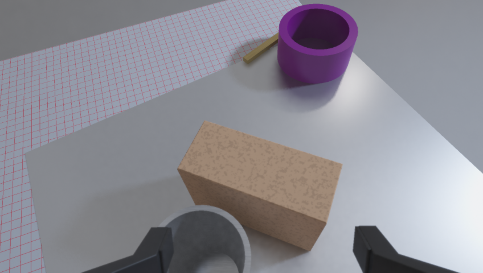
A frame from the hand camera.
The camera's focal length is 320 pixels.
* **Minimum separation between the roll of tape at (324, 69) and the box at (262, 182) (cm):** 15.0
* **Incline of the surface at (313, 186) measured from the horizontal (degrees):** 0
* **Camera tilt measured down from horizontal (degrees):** 58
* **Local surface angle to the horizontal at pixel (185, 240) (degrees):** 84
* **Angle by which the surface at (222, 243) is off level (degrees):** 83
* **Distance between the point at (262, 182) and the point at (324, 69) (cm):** 20.4
